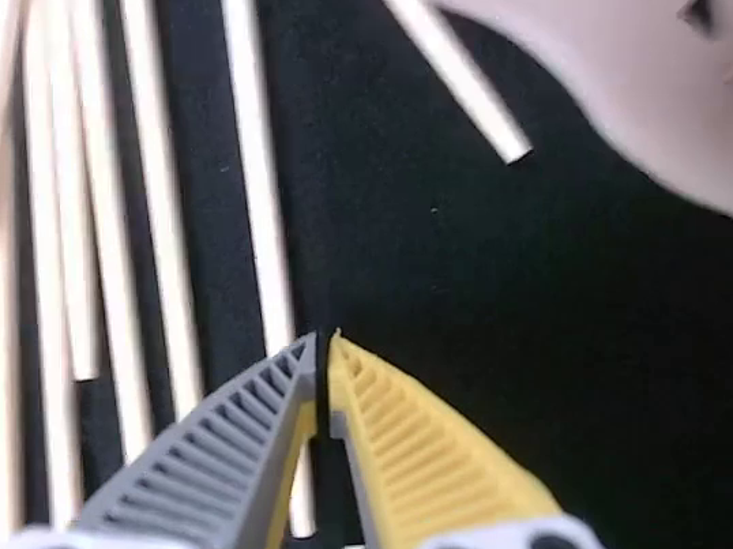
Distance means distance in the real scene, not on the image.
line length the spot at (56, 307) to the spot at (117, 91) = 5.4 cm
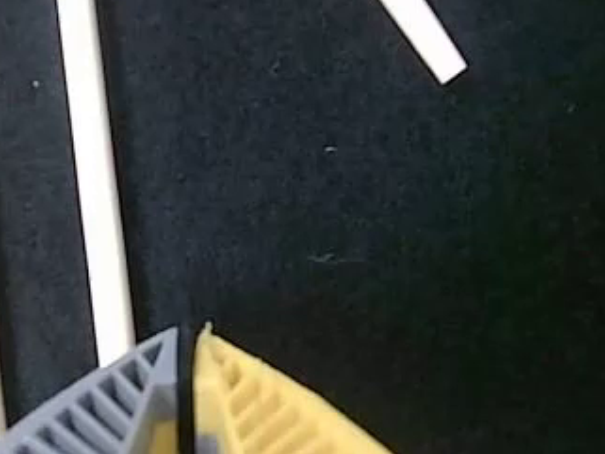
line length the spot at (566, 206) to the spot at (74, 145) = 8.1 cm
